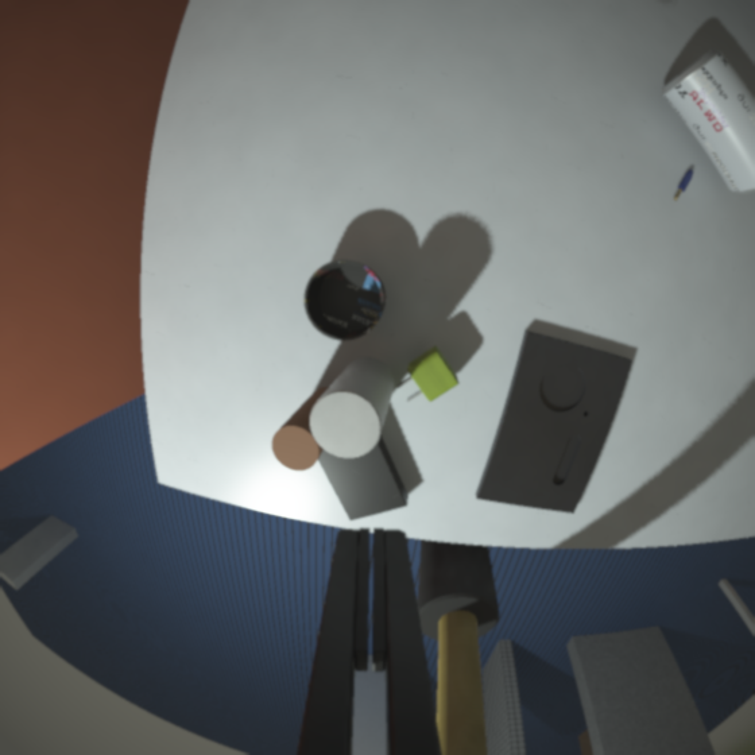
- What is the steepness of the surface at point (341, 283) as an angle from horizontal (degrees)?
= 0
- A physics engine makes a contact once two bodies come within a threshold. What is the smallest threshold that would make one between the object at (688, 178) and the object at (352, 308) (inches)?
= 10.2
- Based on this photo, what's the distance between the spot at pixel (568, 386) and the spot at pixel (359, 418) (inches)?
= 6.8
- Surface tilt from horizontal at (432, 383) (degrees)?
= 0
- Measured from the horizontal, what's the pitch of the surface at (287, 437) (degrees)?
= 0
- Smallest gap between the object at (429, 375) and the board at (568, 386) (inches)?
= 1.7
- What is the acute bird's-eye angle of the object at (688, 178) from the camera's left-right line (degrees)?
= 55
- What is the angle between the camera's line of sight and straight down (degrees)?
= 17
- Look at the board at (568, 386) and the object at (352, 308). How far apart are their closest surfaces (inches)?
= 4.2
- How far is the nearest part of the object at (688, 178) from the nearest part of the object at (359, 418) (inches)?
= 11.2
